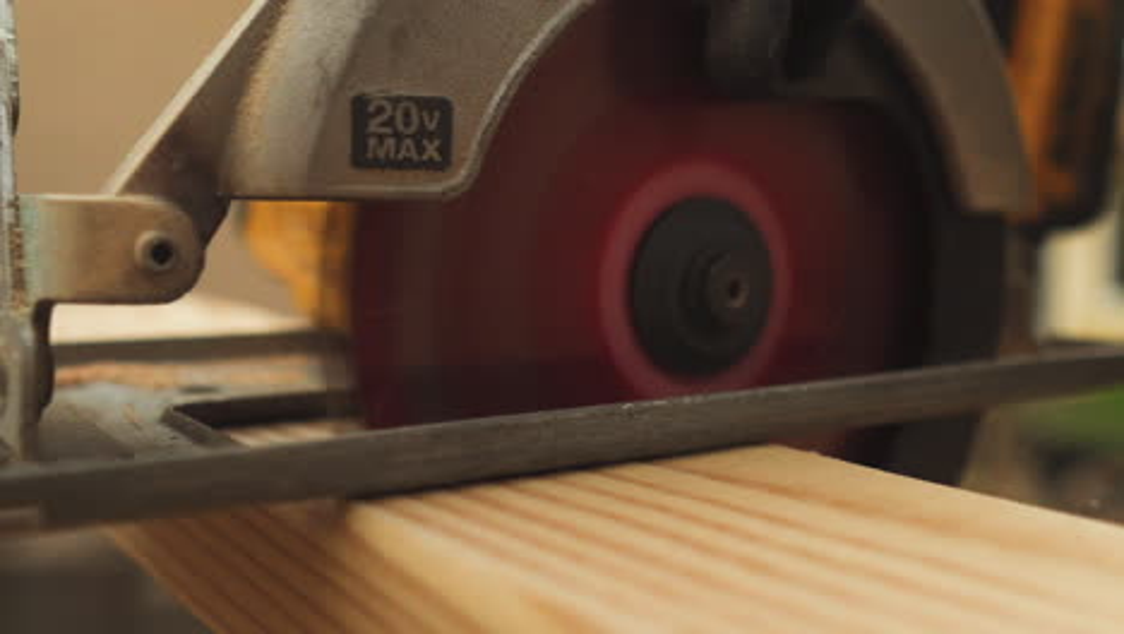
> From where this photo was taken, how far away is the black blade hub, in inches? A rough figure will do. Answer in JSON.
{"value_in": 16}
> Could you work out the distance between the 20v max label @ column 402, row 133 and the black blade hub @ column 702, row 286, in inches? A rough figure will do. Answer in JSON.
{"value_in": 3}
